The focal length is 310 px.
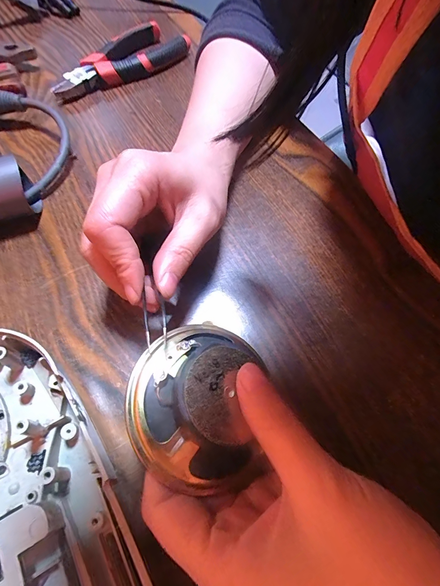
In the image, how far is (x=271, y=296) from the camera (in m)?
0.207

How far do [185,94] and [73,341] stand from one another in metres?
0.271

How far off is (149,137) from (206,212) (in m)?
0.155

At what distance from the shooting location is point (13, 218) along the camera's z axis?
0.215 metres

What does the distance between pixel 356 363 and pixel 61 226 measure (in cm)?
22.3

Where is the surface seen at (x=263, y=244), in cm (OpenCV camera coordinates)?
(3.3, -3.6, 22.7)

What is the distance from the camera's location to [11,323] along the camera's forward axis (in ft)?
0.610

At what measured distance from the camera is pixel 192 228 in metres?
0.165

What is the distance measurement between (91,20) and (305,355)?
0.471m

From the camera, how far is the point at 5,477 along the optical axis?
0.425ft

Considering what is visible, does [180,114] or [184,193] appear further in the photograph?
[180,114]

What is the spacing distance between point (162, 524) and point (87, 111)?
33.9 cm

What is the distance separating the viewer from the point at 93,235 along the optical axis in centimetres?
13.7

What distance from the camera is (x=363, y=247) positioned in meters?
0.233

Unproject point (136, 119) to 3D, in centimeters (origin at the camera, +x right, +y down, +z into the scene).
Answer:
(-7.9, -16.4, 28.9)

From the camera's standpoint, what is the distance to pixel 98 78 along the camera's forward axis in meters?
0.301

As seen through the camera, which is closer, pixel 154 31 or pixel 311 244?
pixel 311 244

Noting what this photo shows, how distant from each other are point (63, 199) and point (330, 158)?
8.84 inches

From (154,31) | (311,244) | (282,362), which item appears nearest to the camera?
(282,362)

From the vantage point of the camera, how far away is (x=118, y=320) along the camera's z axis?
0.628ft

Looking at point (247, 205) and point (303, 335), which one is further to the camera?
point (247, 205)

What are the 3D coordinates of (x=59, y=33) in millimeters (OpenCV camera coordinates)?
(-188, -304, 358)

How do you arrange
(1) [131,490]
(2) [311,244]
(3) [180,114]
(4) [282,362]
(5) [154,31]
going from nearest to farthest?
(1) [131,490] < (4) [282,362] < (2) [311,244] < (3) [180,114] < (5) [154,31]
